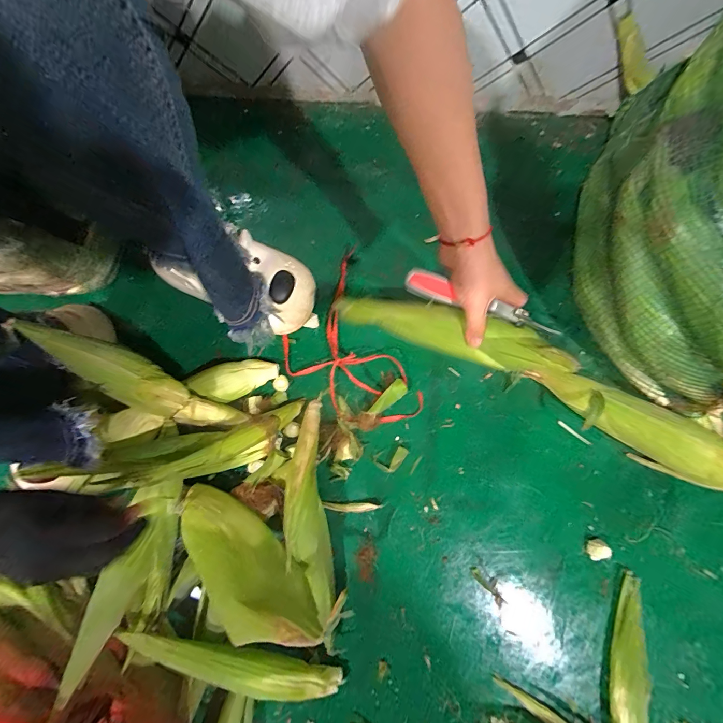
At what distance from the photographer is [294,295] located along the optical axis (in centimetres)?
46.5

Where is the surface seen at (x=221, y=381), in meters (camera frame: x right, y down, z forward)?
(-0.195, 0.028, 0.482)

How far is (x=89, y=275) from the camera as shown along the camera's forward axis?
506mm

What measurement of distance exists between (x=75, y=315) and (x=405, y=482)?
0.515 metres

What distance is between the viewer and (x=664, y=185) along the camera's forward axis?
1.207 feet

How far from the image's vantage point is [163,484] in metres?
0.431

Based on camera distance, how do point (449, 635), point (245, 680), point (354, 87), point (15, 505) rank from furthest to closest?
1. point (354, 87)
2. point (449, 635)
3. point (245, 680)
4. point (15, 505)

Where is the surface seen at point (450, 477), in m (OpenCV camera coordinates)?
(0.126, 0.165, 0.496)

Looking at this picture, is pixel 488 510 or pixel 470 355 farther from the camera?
pixel 488 510

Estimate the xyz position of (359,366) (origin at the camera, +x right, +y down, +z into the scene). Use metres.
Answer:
(-0.004, 0.007, 0.515)

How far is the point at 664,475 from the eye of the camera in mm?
498

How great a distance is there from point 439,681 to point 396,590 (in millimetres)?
119

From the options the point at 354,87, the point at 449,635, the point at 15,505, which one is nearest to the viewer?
the point at 15,505

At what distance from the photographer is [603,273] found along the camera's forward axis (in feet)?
1.524

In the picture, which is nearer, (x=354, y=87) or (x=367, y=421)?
(x=367, y=421)

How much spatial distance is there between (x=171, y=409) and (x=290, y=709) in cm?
41.2

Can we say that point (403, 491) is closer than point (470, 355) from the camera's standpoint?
No

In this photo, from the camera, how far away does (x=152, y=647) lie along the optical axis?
1.249 ft

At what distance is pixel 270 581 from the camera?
375 millimetres

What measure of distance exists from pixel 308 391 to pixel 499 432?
28.8cm

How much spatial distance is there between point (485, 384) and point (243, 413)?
355 mm

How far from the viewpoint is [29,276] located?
43.2 centimetres

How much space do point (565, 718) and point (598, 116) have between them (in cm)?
88.9
